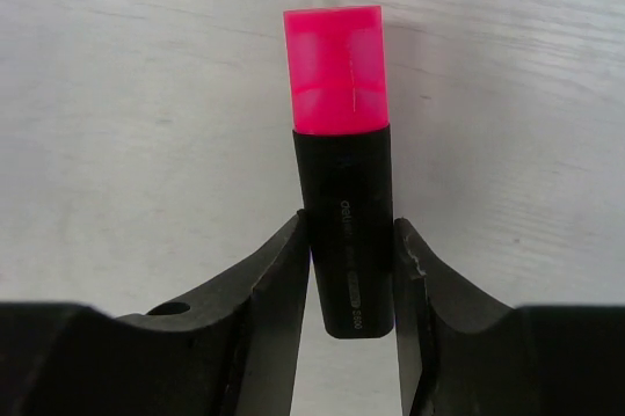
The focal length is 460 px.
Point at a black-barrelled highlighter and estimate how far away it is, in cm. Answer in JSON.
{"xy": [333, 44], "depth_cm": 11.4}
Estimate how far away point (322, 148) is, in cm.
12.4
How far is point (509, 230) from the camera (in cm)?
18.6
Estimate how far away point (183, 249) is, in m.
0.215
